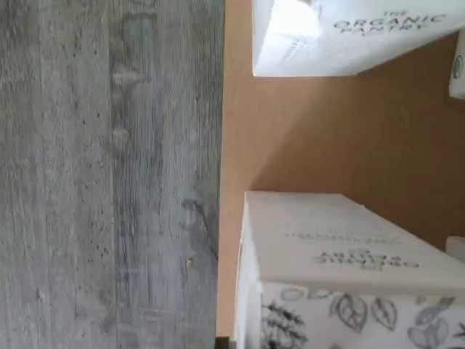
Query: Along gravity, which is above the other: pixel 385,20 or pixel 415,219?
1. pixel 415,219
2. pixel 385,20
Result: 2
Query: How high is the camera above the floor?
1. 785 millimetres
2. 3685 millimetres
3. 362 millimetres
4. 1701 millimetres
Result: 3
